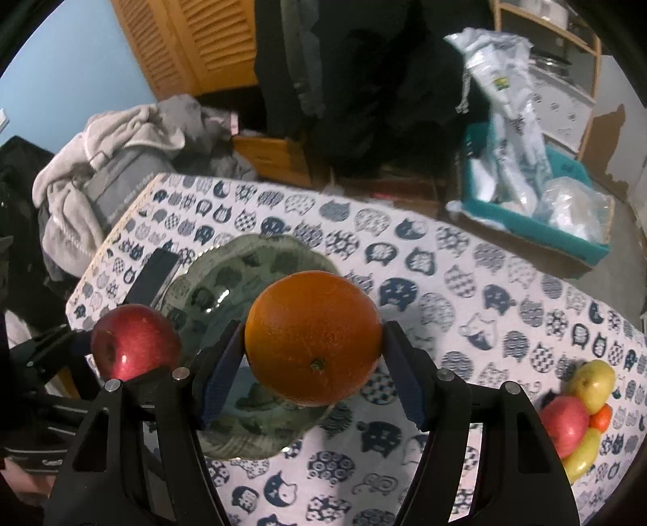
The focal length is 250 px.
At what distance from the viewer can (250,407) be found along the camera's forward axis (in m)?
0.205

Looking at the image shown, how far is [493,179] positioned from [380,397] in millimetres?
438

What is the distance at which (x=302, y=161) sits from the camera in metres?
0.753

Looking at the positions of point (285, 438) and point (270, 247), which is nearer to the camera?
point (285, 438)

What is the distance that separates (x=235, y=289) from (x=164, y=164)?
435 mm

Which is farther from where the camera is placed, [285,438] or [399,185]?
[399,185]

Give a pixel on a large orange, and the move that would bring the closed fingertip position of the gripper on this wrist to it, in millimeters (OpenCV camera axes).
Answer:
(313, 338), offset (-1, -7, -36)

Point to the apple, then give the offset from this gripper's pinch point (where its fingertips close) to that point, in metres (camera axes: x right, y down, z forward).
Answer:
(135, 348), offset (-0.107, 0.015, -0.014)

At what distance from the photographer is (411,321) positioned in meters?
0.221

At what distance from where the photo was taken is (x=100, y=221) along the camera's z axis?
41.2 cm

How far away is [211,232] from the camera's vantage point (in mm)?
376

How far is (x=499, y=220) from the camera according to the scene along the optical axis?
318 mm

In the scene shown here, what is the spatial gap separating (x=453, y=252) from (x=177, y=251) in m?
0.407

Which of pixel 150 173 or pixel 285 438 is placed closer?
pixel 285 438

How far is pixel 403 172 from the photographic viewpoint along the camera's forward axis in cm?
69.0

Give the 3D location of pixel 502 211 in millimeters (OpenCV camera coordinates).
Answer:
(298, -79, 304)

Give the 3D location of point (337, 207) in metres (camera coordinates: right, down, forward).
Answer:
(0.032, -0.071, 0.321)

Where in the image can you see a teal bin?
(533, 210)

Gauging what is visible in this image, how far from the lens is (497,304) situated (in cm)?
21.9

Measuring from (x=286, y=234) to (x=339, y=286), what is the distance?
232 millimetres
